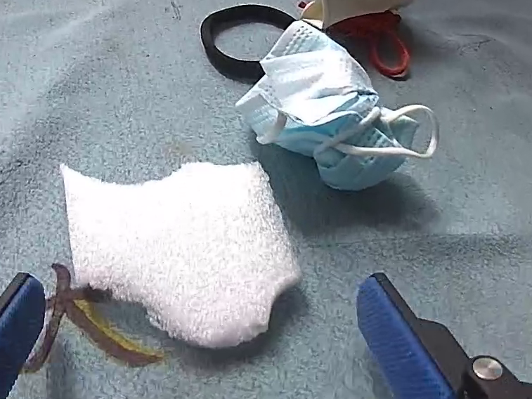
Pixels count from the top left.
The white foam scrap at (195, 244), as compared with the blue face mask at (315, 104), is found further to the left in the image.
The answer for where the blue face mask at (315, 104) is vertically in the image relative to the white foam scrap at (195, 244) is up.
